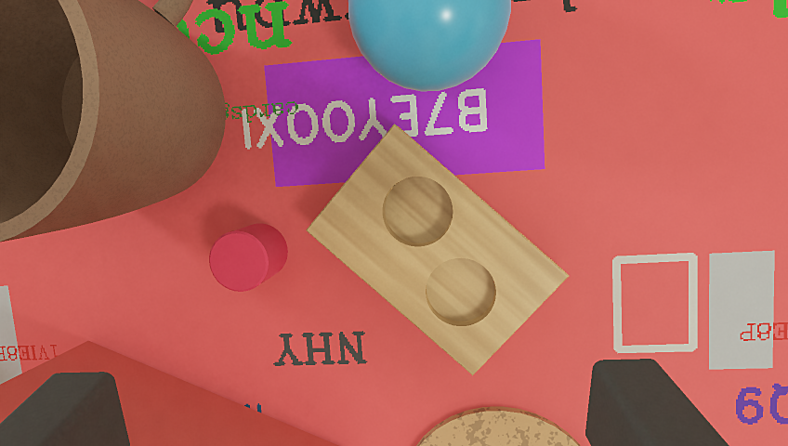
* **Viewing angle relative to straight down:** 9°
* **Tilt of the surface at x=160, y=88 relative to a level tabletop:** 88°
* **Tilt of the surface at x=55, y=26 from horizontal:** 83°
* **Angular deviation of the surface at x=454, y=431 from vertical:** 90°
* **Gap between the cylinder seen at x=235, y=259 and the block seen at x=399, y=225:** 0.7 inches
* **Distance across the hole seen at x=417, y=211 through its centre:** 1.1 inches
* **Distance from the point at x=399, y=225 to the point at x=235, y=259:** 2.6 inches
